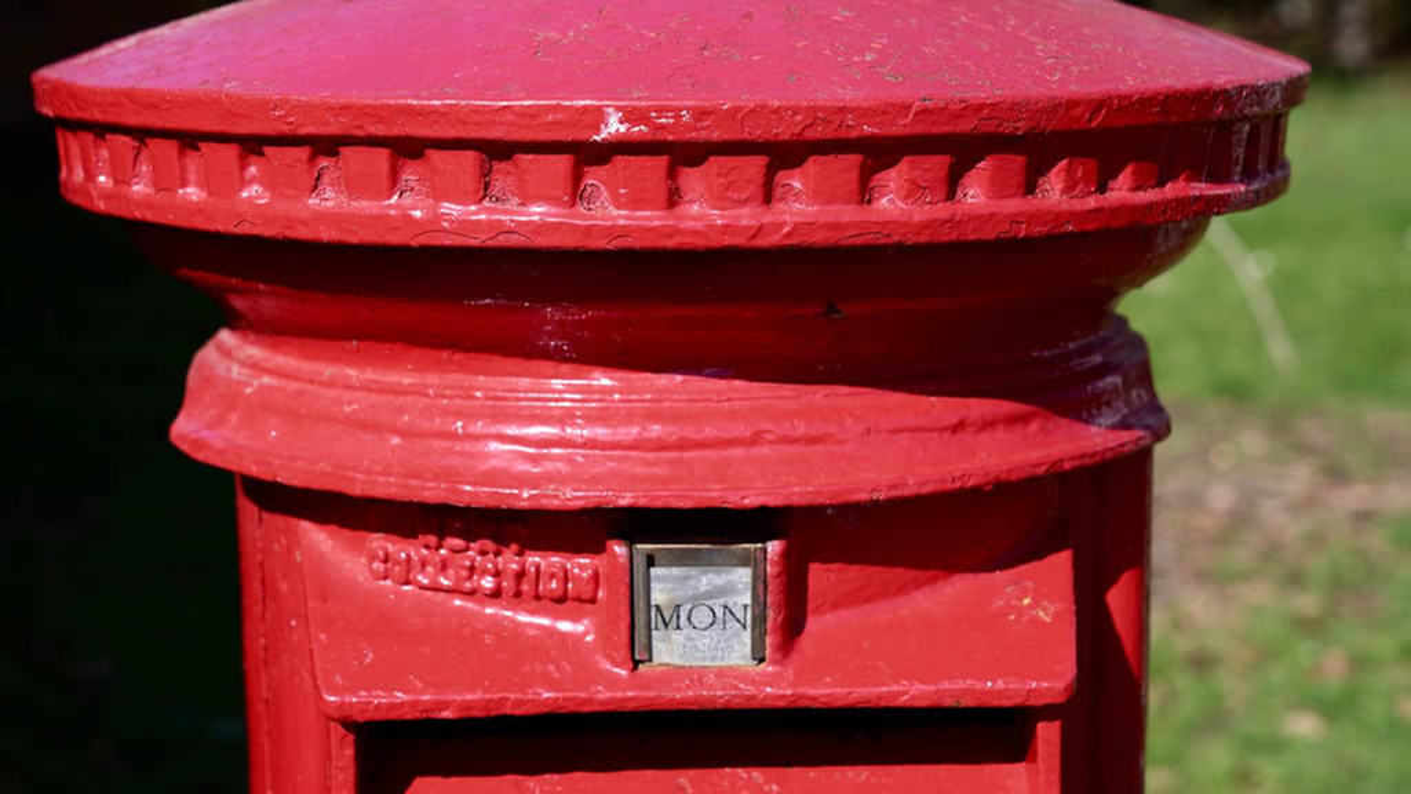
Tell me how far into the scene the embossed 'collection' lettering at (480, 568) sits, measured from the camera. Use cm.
103.1
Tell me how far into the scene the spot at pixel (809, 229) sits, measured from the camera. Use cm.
92.7
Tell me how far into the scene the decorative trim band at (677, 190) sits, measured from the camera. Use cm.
92.7
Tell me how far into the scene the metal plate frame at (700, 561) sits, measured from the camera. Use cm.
101.1
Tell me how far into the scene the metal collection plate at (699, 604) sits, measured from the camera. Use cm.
101.5
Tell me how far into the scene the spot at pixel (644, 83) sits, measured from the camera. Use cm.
92.4
